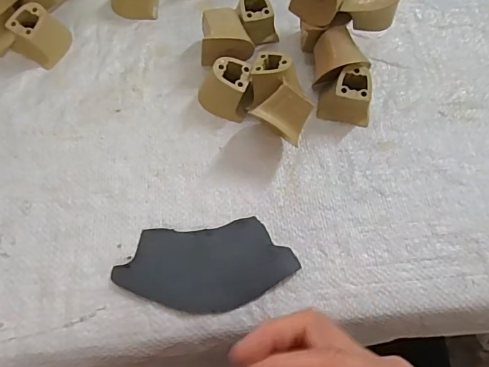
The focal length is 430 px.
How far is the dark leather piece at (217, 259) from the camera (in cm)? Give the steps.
Edge pixels: (111, 279), (298, 258)
Physical size ≈ 13.5 cm
Size in the image = √((298 - 111)² + (279 - 258)²) = 188 px
Distance from the camera = focal length · physical size / size in the image = 430 · 13.5 / 188 = 30.9 cm
